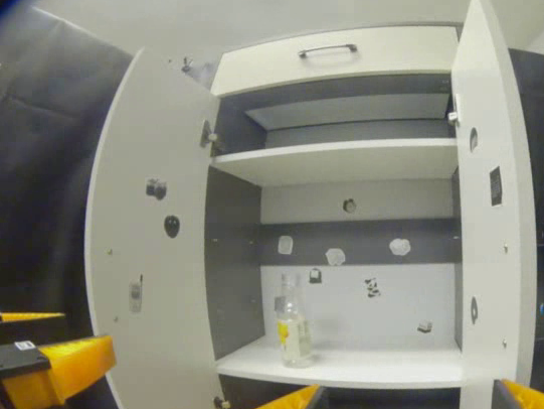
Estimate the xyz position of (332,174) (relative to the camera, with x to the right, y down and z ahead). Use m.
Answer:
(0.132, -0.075, 0.710)

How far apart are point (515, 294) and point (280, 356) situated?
55.2 cm

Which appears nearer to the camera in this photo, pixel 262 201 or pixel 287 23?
pixel 262 201

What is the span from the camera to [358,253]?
2.412 ft

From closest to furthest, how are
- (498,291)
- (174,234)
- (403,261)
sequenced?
(498,291)
(174,234)
(403,261)

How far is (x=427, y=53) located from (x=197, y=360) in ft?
2.51

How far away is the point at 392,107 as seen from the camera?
684 millimetres

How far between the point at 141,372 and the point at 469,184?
0.57 metres

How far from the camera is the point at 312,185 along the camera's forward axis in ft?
2.66

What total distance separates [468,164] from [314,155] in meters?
0.28

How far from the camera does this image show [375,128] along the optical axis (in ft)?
2.56

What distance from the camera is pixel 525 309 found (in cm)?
17.6

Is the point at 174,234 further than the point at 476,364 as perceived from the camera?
Yes

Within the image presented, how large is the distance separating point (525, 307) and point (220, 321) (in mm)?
580

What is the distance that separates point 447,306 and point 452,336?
0.09 m

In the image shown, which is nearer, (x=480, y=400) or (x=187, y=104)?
(x=480, y=400)

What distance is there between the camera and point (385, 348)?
0.63m

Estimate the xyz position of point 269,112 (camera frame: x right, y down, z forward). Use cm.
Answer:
(-2.0, -24.7, 75.4)

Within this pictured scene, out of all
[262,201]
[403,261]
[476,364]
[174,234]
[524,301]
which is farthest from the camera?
[262,201]

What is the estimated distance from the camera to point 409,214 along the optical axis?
0.70 meters

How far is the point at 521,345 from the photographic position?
170 millimetres

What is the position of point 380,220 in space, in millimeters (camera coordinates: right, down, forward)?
(255, 40, 728)

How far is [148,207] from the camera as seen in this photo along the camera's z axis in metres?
0.48
